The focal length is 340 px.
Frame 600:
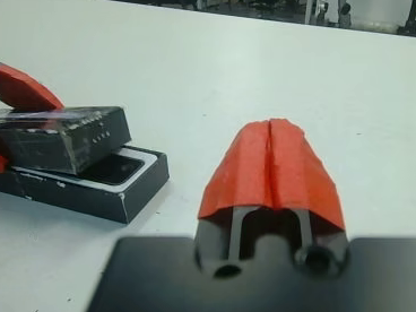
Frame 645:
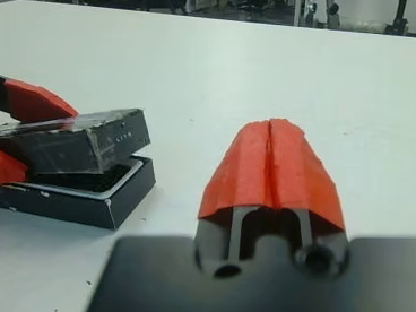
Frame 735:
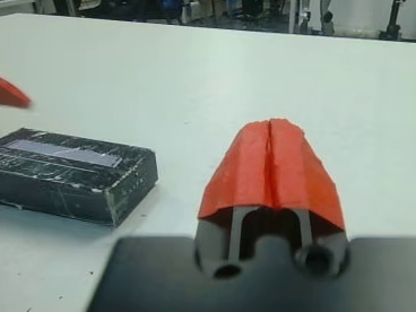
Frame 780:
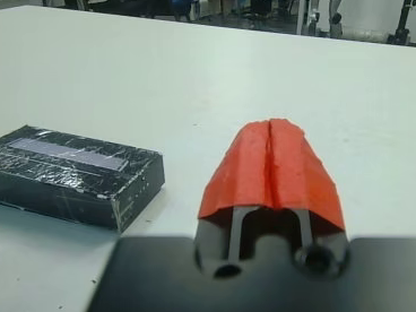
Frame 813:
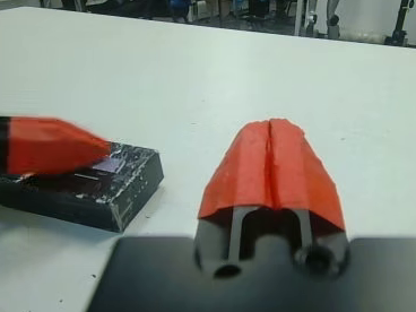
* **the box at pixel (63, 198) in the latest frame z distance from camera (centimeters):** 21
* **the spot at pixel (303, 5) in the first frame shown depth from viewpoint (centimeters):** 336
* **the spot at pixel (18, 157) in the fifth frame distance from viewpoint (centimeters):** 20
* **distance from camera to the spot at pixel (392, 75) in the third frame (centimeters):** 44
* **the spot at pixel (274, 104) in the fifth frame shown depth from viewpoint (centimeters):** 37
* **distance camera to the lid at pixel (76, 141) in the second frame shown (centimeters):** 19
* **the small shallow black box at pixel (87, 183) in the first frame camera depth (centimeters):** 21
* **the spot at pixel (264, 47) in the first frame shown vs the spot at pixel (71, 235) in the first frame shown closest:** spot at pixel (71, 235) in the first frame shown
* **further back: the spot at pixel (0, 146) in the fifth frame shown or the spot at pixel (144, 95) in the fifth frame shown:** spot at pixel (144, 95) in the fifth frame shown
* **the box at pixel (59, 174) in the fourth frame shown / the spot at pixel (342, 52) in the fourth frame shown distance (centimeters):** 48
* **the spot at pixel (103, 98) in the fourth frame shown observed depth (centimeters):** 39
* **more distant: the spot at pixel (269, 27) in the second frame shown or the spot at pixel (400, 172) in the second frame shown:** spot at pixel (269, 27) in the second frame shown
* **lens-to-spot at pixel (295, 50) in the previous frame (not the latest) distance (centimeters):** 55
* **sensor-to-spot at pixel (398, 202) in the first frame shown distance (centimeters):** 21
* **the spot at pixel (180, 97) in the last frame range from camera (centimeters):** 39
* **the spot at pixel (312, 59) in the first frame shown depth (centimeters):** 46
